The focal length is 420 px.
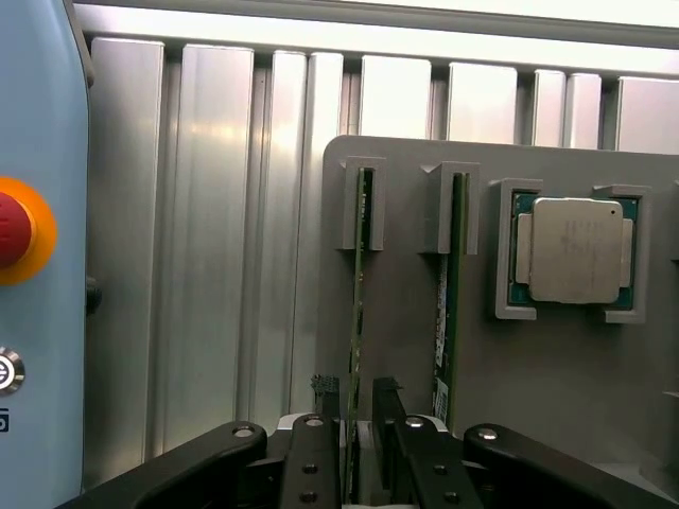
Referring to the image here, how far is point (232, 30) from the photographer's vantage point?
0.607 feet

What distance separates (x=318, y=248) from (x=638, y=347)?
150mm

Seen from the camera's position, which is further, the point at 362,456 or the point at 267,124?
the point at 267,124

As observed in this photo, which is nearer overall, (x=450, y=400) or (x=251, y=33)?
(x=450, y=400)

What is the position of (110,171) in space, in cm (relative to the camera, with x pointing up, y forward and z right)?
(3.9, 18.3, -10.1)

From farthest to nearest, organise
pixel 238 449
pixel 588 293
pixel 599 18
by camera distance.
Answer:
pixel 599 18, pixel 588 293, pixel 238 449

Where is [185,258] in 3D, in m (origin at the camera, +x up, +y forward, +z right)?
(0.001, 0.186, -0.069)

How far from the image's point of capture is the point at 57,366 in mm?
149

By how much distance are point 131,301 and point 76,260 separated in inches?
1.52

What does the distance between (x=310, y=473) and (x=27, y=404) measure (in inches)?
4.93

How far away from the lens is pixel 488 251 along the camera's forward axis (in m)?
0.181

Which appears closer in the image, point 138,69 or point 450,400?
point 450,400

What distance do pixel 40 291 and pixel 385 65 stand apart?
16.6 cm

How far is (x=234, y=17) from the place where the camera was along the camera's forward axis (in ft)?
0.608

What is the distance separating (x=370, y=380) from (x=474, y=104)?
13.2cm

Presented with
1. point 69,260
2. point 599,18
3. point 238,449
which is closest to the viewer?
point 238,449

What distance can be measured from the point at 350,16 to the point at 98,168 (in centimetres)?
13.2

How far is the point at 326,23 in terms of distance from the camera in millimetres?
187

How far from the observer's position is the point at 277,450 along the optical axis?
0.325 ft

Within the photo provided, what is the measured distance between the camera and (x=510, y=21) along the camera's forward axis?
0.191 meters

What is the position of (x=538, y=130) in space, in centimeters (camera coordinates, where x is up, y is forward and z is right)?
(5.9, 19.1, 9.2)

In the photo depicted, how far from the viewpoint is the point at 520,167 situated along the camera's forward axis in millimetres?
183

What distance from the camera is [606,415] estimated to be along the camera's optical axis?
186 millimetres
